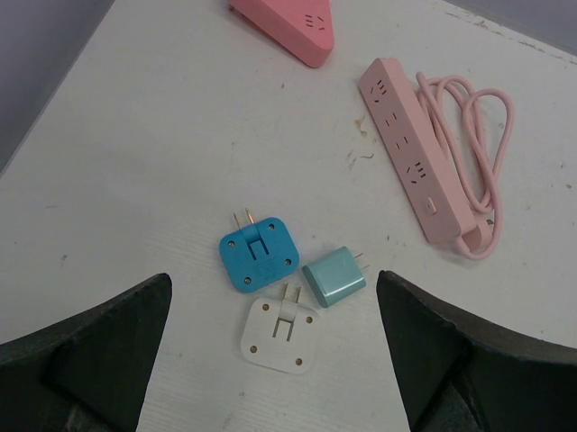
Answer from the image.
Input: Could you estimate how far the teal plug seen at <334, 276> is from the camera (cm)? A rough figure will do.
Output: Estimated at 31cm.
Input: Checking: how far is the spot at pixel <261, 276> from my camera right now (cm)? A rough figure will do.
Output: Its depth is about 31cm.
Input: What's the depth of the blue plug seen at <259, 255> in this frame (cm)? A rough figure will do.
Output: It's roughly 31cm from the lens.
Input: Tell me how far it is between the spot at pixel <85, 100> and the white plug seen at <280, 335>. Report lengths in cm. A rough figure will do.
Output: It's about 29cm.
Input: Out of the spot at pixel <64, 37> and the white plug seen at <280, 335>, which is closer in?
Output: The white plug seen at <280, 335> is nearer.
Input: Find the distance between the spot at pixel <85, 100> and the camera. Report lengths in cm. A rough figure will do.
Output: About 34cm from the camera.
